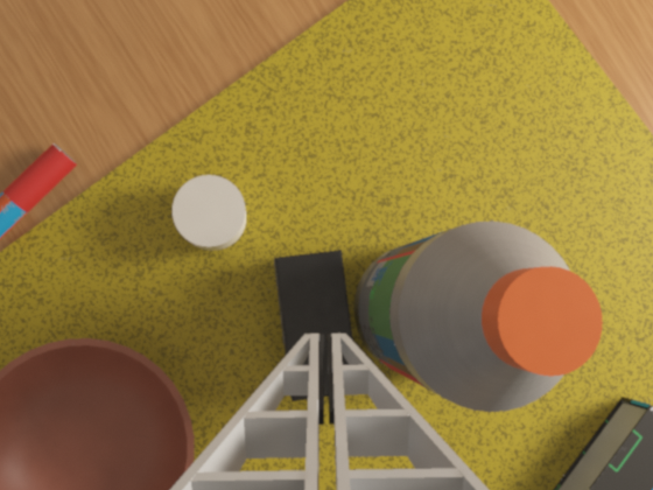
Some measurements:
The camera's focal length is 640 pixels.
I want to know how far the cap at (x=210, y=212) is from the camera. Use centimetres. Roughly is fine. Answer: Somewhere near 29 cm.
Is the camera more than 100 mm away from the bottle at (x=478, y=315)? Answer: Yes.
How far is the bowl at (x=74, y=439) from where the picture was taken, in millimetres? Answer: Its depth is about 292 mm.
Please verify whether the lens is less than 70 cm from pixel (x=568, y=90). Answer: Yes.
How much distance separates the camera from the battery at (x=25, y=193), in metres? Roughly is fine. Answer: Roughly 0.29 m.
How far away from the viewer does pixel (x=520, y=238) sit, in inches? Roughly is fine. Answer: Approximately 8 in.
